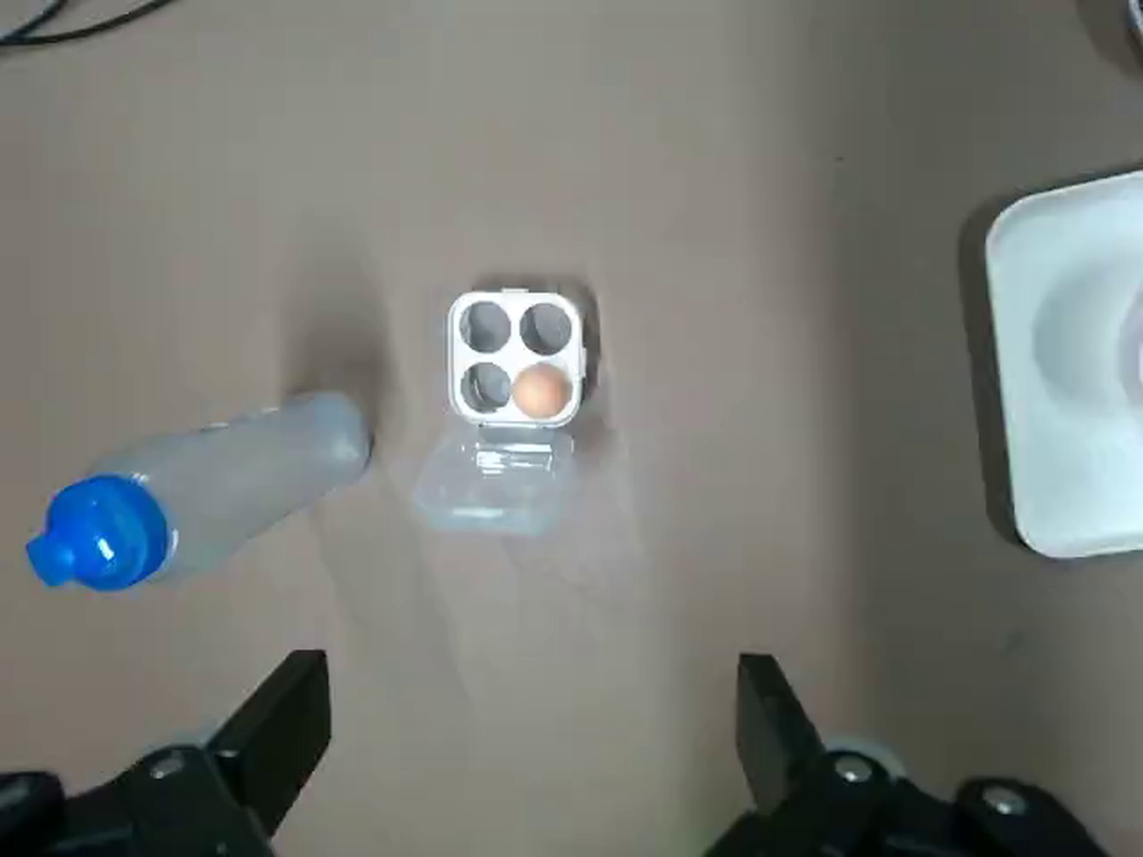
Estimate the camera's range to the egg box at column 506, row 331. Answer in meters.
Its depth is about 0.536 m.

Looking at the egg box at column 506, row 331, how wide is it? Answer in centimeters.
About 10.6 cm, judging by the image.

